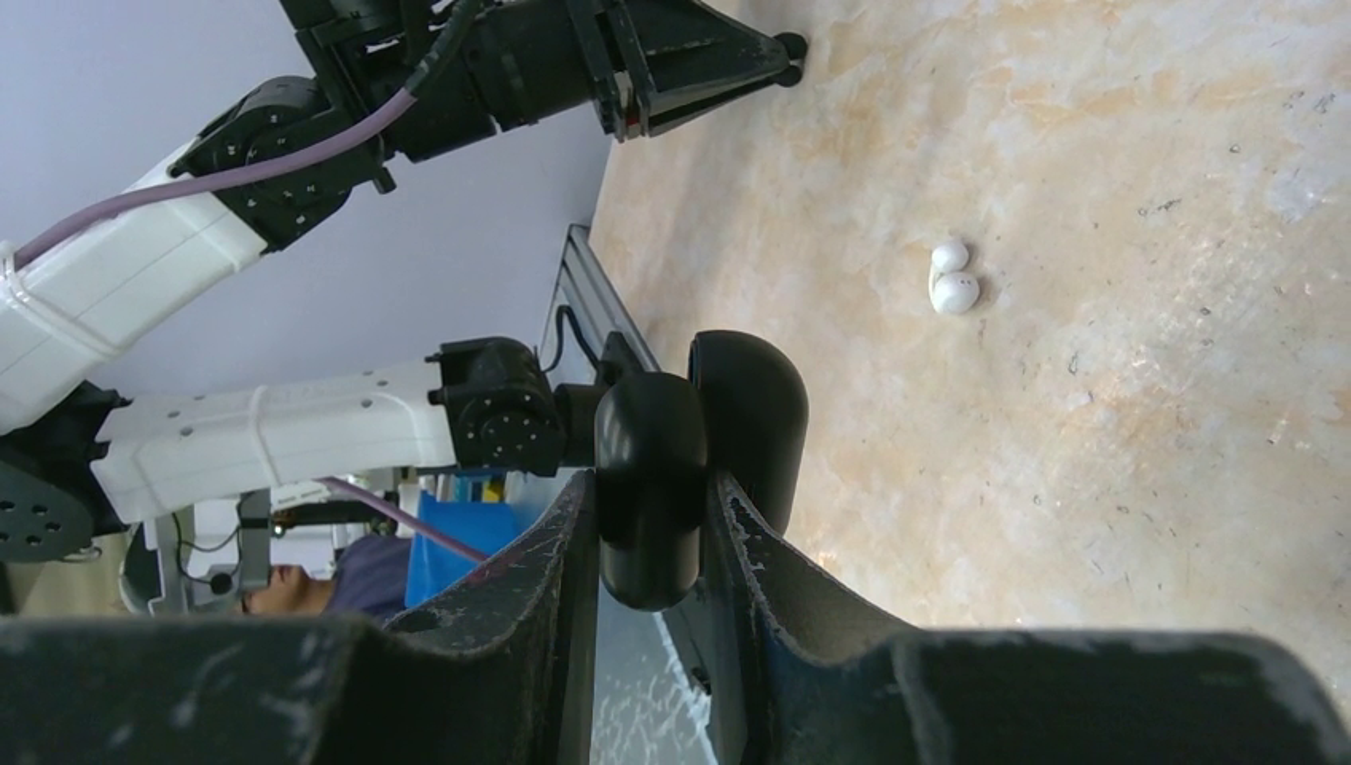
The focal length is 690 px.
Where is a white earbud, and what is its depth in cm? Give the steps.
Pixel: (955, 287)
Opposite edges: (954, 239), (954, 313)
Size in the image = 313 - 239 = 74 px
Actual size ≈ 2.9 cm
Depth = focal length * actual size / size in the image = 690 * 2.9 / 74 = 27.0 cm
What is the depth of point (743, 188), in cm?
42.3
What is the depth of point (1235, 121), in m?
0.183
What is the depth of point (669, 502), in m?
0.134
